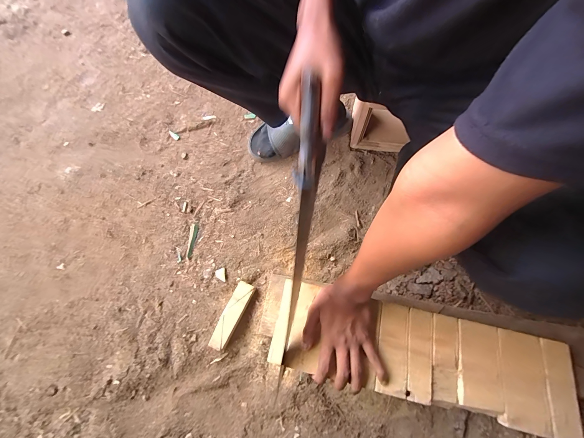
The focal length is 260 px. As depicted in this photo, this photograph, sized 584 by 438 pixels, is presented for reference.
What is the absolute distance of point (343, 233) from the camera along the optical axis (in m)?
0.576

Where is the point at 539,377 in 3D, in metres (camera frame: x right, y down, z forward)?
(0.361, 0.232, 0.380)

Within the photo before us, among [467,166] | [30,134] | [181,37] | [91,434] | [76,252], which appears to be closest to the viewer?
[467,166]

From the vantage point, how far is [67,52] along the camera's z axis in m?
0.768

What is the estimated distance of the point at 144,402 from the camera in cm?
46.4

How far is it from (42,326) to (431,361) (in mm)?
697

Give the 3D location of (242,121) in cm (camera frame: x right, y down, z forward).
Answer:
(-13.3, -26.1, 69.7)

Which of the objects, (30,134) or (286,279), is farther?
(30,134)

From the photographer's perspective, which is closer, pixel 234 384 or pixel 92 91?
pixel 234 384

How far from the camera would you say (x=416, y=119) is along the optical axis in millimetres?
380

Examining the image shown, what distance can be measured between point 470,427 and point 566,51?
574 mm

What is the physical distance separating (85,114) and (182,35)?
0.608 meters

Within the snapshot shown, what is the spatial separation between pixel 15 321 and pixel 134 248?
0.236m

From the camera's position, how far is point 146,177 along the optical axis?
633 millimetres

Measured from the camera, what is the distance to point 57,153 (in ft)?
2.126

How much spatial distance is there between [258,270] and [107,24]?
934 millimetres

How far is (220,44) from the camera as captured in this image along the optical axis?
0.304m

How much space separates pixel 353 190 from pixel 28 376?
0.730 m

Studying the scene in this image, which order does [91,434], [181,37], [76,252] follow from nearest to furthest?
[181,37]
[91,434]
[76,252]

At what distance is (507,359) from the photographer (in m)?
0.390

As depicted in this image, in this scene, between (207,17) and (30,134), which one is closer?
(207,17)

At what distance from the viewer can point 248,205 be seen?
59.9 cm

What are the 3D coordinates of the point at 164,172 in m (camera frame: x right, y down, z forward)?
(-0.313, -0.114, 0.637)
